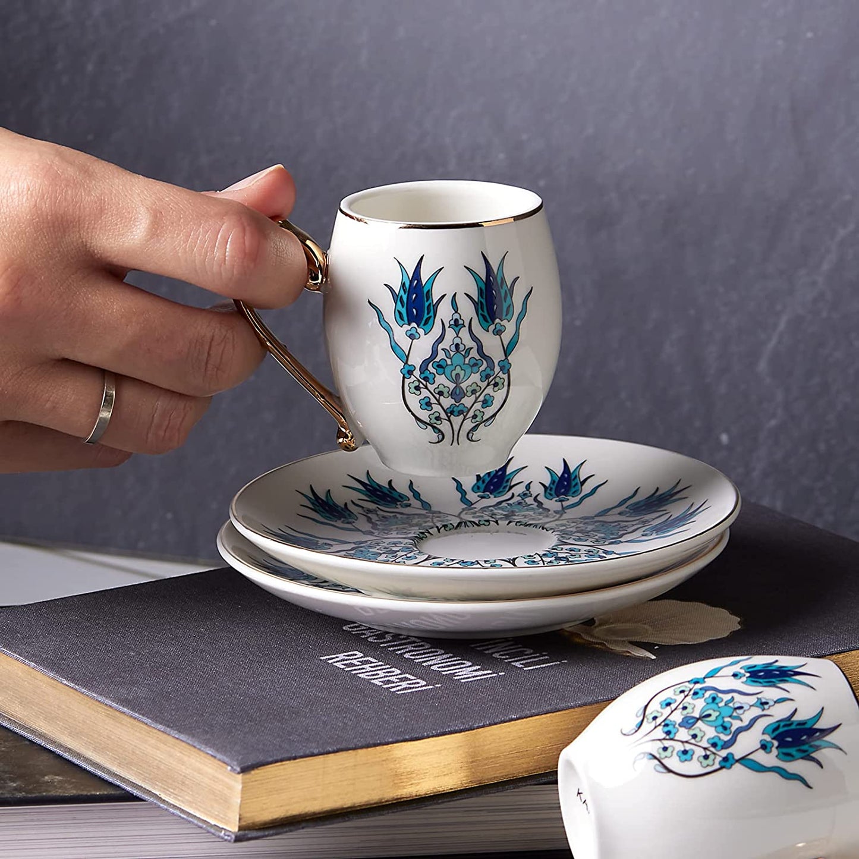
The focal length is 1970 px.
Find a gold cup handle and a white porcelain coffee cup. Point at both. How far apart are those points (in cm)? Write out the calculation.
Gold cup handle: pixel (288, 356), depth ≈ 48.3 cm
White porcelain coffee cup: pixel (434, 322), depth ≈ 45.4 cm
Gap across the image ≈ 3.7 cm
Depth gap = 48.3 - 45.4 = 2.9 cm
Total distance = √(gap across the image² + depth gap²) = √(3.7² + 2.9²) = 4.7 cm
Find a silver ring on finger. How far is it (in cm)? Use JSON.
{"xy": [104, 409], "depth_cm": 48.7}
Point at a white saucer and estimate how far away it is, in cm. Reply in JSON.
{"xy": [447, 612], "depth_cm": 43.2}
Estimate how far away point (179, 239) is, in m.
0.46
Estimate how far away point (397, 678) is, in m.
0.44
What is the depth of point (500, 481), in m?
0.53
